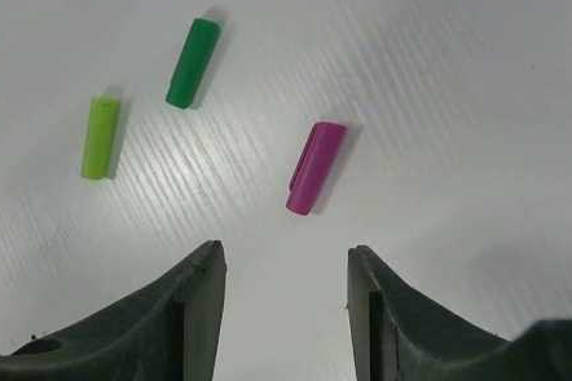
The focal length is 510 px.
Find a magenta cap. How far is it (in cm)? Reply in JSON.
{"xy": [326, 134], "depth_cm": 21.0}
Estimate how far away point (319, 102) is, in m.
0.219
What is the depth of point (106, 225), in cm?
26.1
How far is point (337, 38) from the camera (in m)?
0.214
